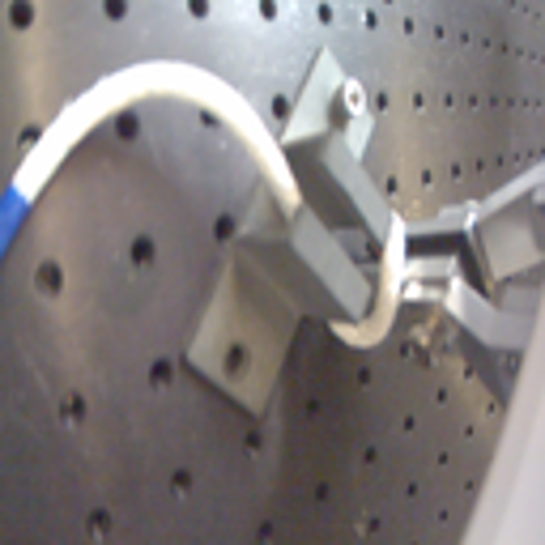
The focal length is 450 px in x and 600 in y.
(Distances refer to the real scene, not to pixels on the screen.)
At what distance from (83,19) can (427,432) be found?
0.175 metres

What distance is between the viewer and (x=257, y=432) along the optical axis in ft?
0.436

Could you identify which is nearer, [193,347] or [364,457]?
[193,347]

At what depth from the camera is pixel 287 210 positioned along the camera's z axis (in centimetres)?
11.0

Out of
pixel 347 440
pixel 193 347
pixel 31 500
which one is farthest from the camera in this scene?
pixel 347 440

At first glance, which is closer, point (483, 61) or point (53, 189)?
point (53, 189)

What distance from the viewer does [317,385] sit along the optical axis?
145 millimetres

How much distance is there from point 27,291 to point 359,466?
4.77 inches

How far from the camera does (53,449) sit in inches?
3.77

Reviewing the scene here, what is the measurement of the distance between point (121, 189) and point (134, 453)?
0.166 feet

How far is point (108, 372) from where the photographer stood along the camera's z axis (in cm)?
10.4

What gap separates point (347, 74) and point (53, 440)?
12.6 cm

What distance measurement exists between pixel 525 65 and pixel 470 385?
16.2 cm

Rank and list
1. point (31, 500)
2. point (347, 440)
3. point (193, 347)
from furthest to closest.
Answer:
point (347, 440) > point (193, 347) > point (31, 500)

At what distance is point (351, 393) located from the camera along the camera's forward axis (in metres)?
0.155

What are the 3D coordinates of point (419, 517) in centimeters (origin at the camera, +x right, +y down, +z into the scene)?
(6.5, 8.2, 18.4)

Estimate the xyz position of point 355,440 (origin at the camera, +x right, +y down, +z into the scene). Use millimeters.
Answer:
(29, 45, 157)

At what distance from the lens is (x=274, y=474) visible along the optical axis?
0.136 meters

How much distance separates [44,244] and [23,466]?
0.040 metres

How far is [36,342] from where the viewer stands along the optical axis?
0.307 ft

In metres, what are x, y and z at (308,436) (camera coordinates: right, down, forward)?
(0.011, 0.040, 0.143)

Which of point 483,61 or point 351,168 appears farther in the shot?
point 483,61

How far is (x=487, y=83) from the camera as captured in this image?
0.213 metres
